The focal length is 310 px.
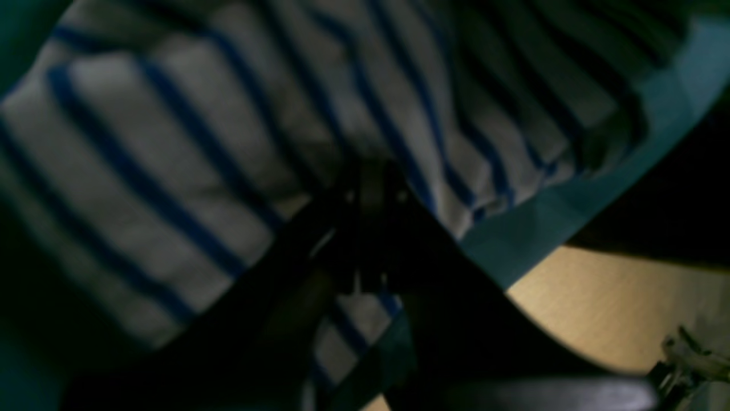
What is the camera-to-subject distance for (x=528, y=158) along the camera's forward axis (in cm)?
14.3

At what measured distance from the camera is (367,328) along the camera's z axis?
0.470 feet

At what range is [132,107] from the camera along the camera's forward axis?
97 mm

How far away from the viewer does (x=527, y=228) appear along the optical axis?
17.9 cm

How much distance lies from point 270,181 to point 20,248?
0.085 meters

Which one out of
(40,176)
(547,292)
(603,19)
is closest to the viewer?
(40,176)

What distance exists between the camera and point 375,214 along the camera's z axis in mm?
101

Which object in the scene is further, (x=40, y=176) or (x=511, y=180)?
(x=511, y=180)

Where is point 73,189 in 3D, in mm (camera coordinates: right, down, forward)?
(-95, -6, 98)

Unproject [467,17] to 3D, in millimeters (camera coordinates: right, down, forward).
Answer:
(41, -81, 131)

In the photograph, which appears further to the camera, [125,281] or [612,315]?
[612,315]

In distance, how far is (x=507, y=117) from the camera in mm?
138

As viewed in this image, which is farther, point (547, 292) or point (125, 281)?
point (547, 292)

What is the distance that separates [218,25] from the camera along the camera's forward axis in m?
0.101

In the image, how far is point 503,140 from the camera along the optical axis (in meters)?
0.139

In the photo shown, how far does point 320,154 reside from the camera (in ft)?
0.402

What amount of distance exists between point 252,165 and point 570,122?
13.8cm

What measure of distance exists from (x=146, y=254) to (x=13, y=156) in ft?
0.154

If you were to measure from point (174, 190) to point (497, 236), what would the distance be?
0.155 meters

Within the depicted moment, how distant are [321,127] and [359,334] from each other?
0.306 feet

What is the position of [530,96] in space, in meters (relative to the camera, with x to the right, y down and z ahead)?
(0.071, -0.050, 0.137)

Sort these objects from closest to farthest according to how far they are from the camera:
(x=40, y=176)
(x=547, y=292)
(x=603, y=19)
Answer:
1. (x=40, y=176)
2. (x=603, y=19)
3. (x=547, y=292)

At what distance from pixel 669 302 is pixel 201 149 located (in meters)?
2.037
